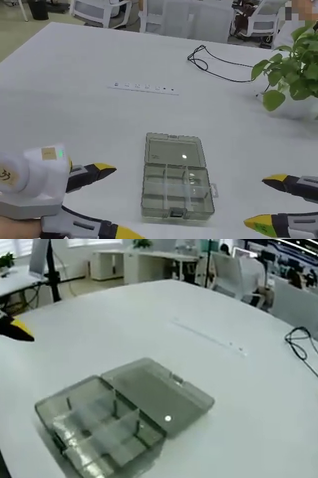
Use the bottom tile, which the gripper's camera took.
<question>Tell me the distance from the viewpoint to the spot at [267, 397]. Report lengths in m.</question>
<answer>0.410 metres</answer>
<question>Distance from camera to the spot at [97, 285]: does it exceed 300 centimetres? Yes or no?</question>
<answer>yes</answer>
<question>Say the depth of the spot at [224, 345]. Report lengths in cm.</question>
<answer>58.6 centimetres</answer>
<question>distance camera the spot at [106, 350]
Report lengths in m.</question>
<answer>0.491 metres</answer>
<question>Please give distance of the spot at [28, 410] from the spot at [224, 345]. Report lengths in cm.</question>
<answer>51.6 centimetres</answer>
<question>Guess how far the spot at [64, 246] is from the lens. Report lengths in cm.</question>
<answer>421.1 centimetres</answer>
